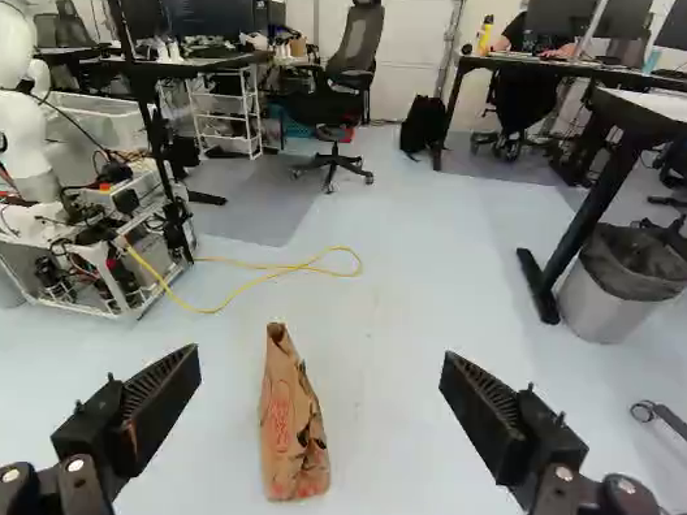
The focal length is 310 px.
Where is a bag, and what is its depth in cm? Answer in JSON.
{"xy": [296, 455], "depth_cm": 69.9}
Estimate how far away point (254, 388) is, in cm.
109.5
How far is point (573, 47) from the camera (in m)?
2.118
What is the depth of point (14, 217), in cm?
90.4
